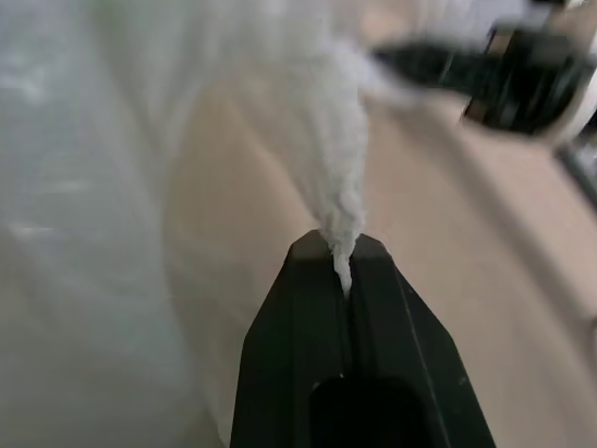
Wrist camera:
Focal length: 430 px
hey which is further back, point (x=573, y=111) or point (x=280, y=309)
point (x=573, y=111)
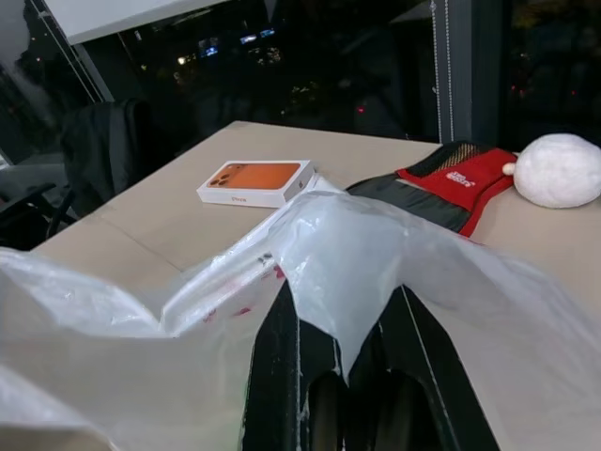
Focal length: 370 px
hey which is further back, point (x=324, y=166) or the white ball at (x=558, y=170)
point (x=324, y=166)
